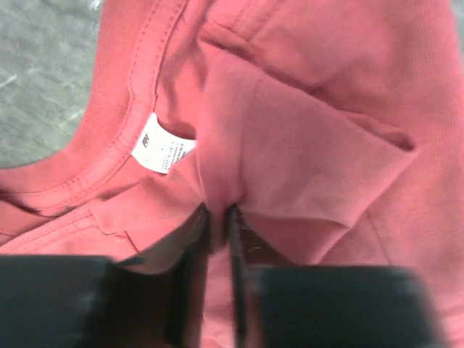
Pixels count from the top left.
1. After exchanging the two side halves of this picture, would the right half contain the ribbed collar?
Yes.
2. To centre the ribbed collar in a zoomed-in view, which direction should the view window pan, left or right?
Left.
